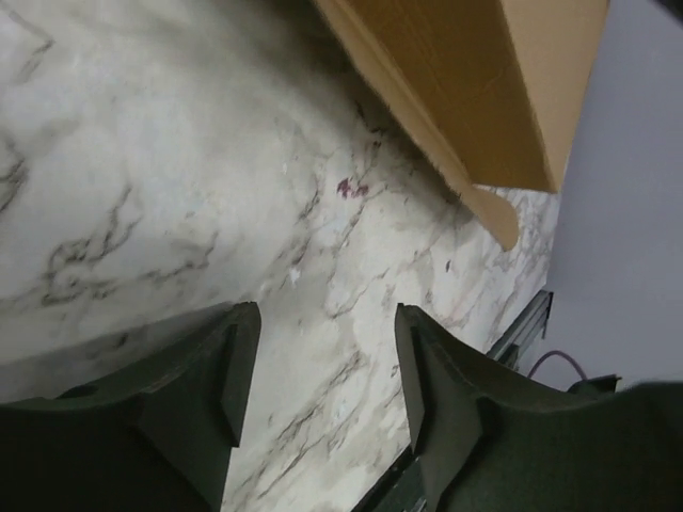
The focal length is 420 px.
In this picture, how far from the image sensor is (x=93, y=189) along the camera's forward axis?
0.341ft

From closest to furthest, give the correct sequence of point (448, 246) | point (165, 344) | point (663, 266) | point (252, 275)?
point (165, 344), point (252, 275), point (448, 246), point (663, 266)

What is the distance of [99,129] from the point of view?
0.335 ft

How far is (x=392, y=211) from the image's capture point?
228 mm

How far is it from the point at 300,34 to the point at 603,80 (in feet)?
2.130

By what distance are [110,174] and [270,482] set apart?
0.152 meters

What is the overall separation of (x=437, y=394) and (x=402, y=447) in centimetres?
25.5

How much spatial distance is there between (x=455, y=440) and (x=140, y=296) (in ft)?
0.306

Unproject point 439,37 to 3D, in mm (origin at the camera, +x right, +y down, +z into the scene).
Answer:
(35, -82, 153)

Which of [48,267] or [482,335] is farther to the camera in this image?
[482,335]

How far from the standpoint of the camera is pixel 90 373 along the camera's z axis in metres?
0.113

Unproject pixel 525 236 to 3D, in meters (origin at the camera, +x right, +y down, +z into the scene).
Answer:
(0.220, -0.030, 0.509)

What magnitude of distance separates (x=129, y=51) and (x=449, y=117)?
0.143m

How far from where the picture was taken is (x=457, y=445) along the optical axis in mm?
74

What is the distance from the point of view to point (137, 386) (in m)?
0.077

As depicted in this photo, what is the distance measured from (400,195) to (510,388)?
16.8 centimetres

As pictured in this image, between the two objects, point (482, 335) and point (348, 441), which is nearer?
point (348, 441)

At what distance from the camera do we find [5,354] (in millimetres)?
96

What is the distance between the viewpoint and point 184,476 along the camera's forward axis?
0.083m

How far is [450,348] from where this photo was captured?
10.1 cm

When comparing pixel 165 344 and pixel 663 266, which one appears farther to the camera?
pixel 663 266

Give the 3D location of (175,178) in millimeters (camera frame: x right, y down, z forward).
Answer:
(-49, -24, 121)

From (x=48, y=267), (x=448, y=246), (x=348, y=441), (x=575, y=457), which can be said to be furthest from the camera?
(x=448, y=246)
